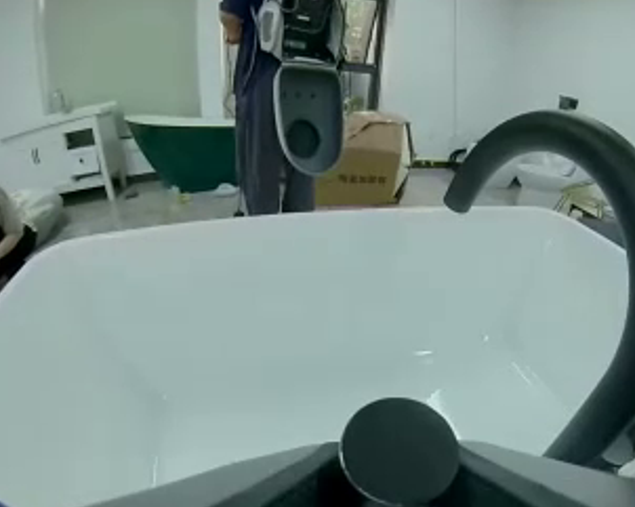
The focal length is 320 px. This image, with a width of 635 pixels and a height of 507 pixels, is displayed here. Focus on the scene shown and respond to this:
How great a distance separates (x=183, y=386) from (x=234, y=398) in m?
0.14

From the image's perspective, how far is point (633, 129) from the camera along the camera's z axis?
1.82m

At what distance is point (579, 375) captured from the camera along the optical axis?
68.7cm

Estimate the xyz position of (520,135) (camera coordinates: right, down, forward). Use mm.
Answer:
(111, -71, 152)

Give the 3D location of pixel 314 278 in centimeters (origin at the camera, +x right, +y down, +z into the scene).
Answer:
(-0.9, 6.2, 79.0)

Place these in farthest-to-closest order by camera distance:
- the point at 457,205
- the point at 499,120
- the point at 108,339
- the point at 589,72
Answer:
1. the point at 499,120
2. the point at 589,72
3. the point at 108,339
4. the point at 457,205

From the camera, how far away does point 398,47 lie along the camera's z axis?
310.0 cm

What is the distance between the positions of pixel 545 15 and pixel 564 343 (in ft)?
12.41

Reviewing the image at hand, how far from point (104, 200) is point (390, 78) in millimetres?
3078

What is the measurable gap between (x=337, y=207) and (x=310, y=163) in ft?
3.58

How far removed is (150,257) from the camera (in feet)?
2.33

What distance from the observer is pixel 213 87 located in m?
2.92

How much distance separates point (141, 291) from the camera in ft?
2.38

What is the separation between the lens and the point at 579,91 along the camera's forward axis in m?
2.32

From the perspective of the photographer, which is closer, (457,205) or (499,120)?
(457,205)

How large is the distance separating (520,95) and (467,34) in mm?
937

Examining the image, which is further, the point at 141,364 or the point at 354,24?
the point at 354,24

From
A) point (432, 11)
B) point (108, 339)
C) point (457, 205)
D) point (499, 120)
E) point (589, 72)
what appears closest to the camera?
point (457, 205)

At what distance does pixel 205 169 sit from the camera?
2.65 meters

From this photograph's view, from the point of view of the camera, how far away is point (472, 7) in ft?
9.47

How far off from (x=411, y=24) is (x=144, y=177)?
10.439ft

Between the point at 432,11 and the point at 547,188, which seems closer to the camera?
the point at 547,188

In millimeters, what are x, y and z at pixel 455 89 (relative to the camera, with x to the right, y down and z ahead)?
(1538, -1995, 3346)
